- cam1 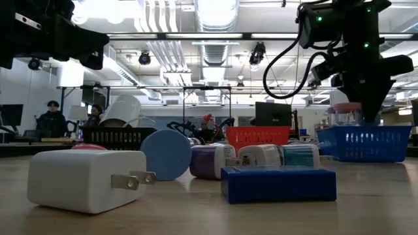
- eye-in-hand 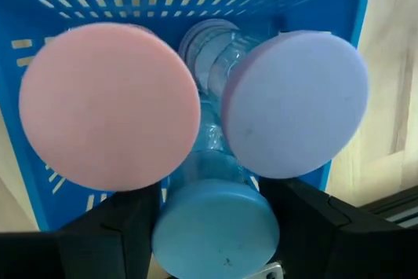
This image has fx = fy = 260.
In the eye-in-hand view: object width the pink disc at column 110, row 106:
42 mm.
